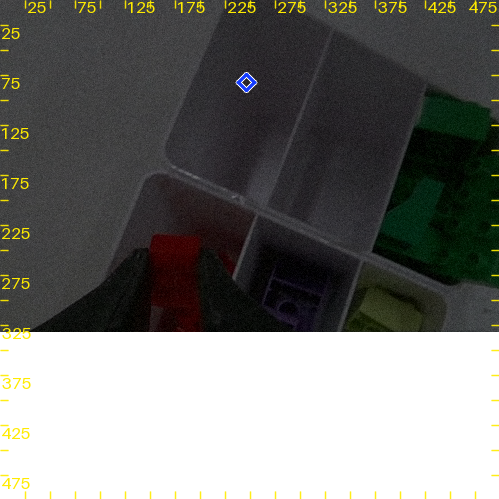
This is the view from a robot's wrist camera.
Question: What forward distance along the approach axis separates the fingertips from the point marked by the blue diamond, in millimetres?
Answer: Around 144 millimeters

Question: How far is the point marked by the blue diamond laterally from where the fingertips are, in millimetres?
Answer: 40 millimeters right

